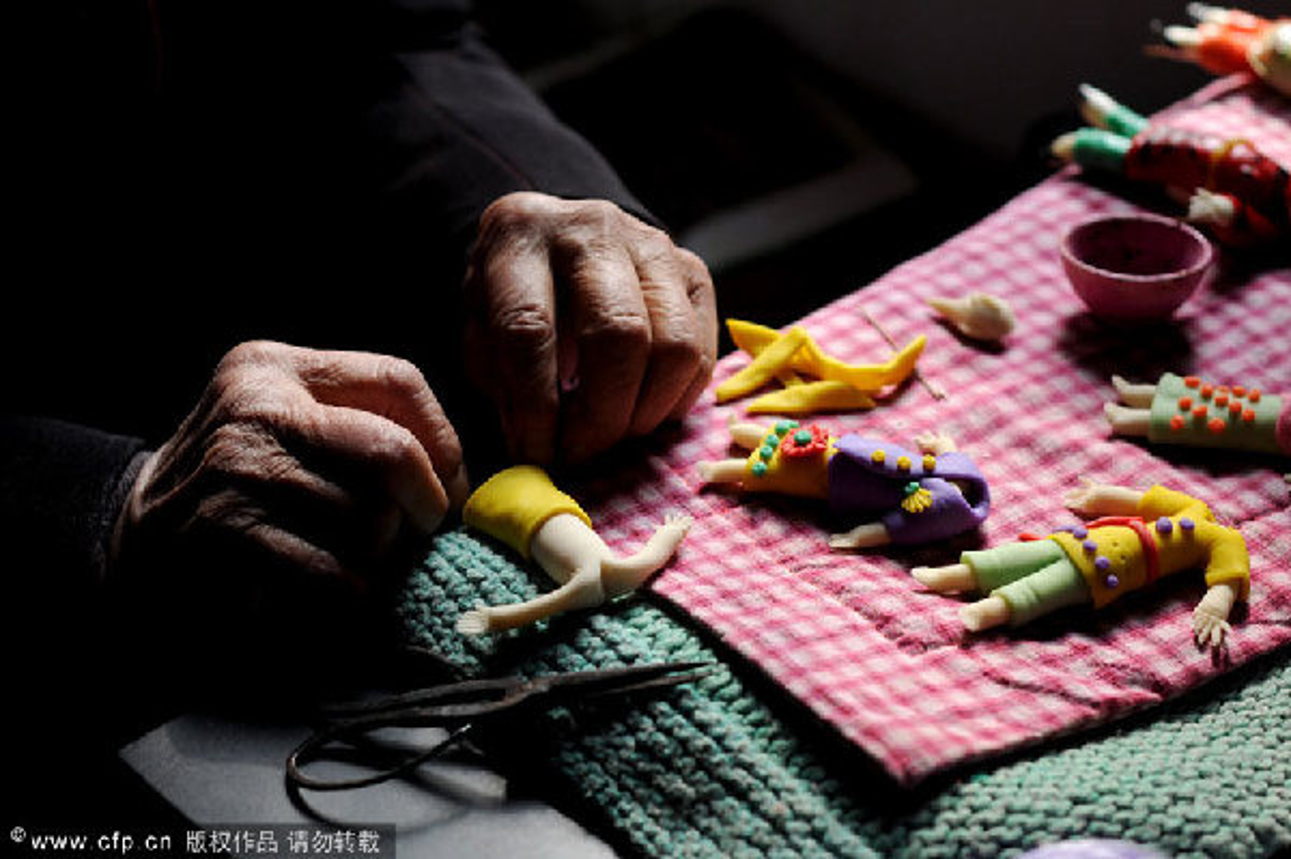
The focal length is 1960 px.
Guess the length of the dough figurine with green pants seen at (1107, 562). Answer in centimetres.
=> Approximately 12 centimetres
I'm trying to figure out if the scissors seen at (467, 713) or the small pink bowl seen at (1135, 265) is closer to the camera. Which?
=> The scissors
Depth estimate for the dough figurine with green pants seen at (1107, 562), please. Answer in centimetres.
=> Approximately 74 centimetres
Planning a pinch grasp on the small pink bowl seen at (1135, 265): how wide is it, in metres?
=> Approximately 0.07 metres
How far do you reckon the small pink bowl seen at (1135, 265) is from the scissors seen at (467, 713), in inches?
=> Approximately 16 inches
